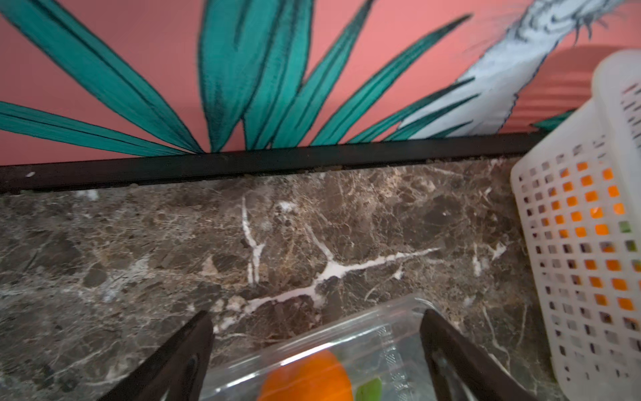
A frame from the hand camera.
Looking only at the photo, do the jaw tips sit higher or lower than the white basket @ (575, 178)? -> Lower.
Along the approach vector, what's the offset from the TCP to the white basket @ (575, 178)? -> Around 8.5 cm.
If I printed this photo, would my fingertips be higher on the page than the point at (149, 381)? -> Yes.
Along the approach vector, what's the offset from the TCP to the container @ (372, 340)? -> Around 5.2 cm.
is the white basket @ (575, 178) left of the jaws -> No.
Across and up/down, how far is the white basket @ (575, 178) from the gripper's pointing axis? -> Right by 18.6 cm, then up by 2.5 cm.
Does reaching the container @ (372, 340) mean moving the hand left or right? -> Right.
